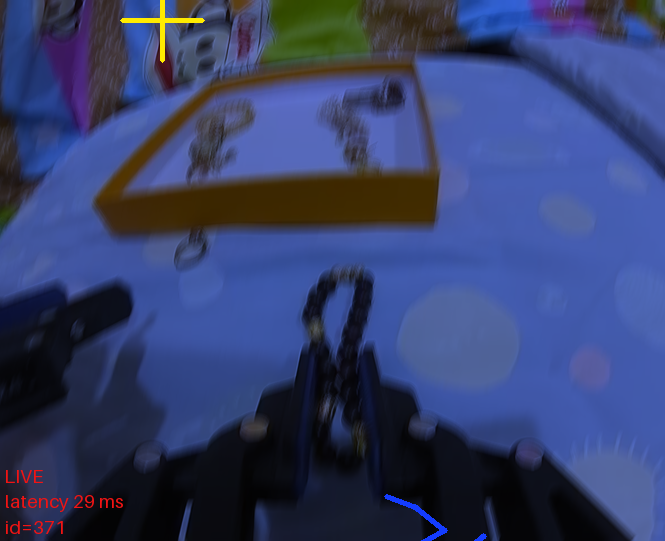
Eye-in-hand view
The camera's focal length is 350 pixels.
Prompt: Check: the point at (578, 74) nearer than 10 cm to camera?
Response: Nope.

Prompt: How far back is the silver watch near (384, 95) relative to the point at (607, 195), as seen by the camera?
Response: 9.2 cm.

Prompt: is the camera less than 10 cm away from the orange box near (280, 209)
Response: Nope.

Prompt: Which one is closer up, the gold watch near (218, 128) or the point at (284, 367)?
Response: The point at (284, 367).

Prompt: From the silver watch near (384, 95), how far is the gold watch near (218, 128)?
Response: 14.1 cm.

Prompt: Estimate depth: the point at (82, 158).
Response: 33.7 cm.

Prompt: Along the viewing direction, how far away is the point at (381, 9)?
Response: 38.5 cm.

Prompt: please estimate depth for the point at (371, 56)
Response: 41.1 cm.

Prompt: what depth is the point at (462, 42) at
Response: 38.2 cm.

